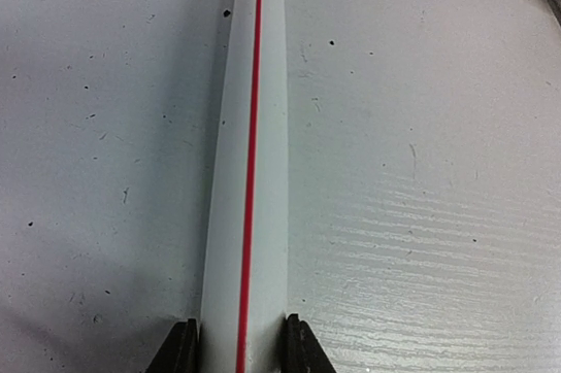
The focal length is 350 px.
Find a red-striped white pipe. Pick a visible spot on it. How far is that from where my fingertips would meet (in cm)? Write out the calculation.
Where the fingertips would meet: at (243, 333), depth ~ 9.4 cm
Red-striped white pipe: at (243, 304), depth ~ 9.5 cm
Forward = object depth - fingertip depth = 9.5 - 9.4 = 0.1 cm
Right of the fingertips ~ 0.0 cm
Down from the fingertips ~ -0.9 cm
Straight-line distance = sqrt(forward**2 + right**2 + down**2) = sqrt(0.1**2 + 0.0**2 + (-0.9)**2) = 0.9 cm
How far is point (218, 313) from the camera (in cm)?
9.6
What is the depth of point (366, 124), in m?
0.143
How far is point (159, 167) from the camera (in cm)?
13.4
